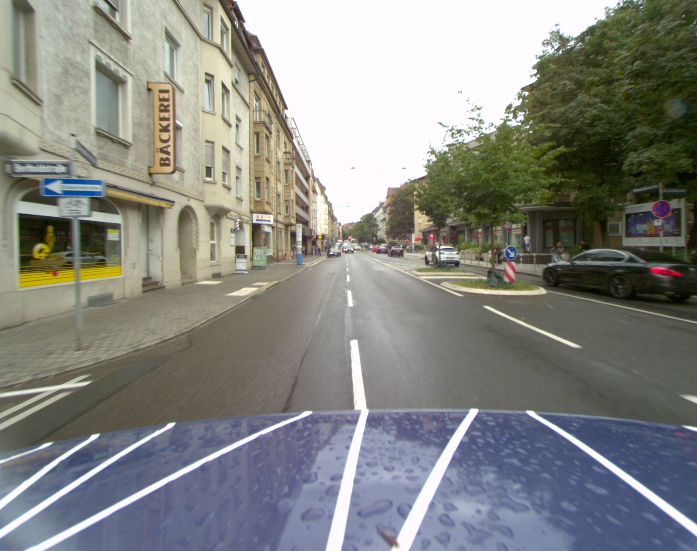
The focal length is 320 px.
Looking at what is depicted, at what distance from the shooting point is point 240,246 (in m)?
21.1

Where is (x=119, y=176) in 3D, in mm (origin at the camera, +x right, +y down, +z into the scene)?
(-6575, -2871, 9443)

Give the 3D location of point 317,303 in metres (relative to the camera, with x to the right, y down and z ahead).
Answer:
(-0.90, 0.80, 9.81)

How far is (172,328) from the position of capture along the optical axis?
7.48 meters

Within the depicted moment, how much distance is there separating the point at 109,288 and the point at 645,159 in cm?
1668

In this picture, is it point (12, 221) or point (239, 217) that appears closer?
point (12, 221)

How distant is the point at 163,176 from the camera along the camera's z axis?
10.7 metres

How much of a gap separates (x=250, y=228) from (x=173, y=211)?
407 inches

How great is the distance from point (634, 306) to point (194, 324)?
10984 millimetres

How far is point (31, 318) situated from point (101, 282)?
2008mm

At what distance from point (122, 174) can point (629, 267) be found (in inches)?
586

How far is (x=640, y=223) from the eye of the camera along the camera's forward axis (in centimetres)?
1446

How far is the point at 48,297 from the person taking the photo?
7541 mm

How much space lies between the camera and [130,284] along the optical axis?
1010cm

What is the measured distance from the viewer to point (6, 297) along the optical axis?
6654 mm

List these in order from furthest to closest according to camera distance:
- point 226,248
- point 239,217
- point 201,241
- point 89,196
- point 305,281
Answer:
1. point 239,217
2. point 226,248
3. point 305,281
4. point 201,241
5. point 89,196

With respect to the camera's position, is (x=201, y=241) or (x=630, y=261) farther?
(x=201, y=241)

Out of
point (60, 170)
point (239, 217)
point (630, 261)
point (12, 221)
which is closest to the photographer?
point (12, 221)

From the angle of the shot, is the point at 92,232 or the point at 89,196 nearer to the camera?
the point at 89,196

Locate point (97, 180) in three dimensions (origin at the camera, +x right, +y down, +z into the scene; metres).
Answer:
(-6.61, -2.54, 8.71)

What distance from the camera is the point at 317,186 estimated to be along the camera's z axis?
69469 mm

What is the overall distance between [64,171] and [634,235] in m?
21.7

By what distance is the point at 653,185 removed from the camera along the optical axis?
10.8 m
